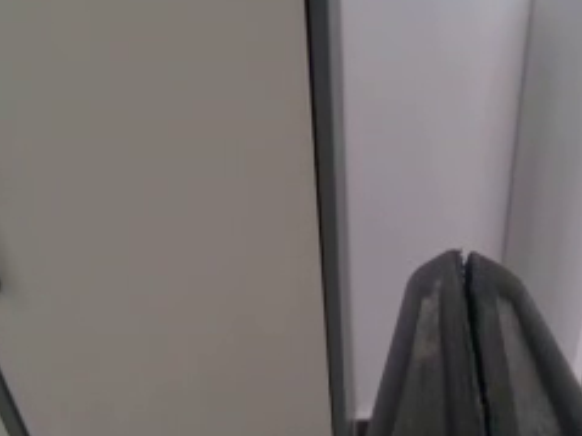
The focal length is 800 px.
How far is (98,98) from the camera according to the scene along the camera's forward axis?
0.435 metres

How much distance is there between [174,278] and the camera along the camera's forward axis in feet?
1.628

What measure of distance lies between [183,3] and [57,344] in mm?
243

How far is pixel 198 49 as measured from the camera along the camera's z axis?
1.372ft

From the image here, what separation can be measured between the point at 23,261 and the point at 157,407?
0.455ft

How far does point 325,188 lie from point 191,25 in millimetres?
112

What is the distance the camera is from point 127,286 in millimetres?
500

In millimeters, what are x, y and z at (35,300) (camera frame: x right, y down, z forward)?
(-154, 52, 510)

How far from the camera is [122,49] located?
421mm

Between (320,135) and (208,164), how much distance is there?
0.210 ft

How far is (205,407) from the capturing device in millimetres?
558

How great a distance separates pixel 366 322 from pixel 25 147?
471 millimetres

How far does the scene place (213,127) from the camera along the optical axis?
44.1 centimetres

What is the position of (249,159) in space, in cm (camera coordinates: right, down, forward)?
(-2.1, -3.1, 45.0)

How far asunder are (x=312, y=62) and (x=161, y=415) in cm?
27.9

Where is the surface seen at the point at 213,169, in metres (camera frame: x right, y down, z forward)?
(-0.041, -0.026, 0.455)

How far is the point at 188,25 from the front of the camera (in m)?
0.412

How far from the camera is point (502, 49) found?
66.7cm
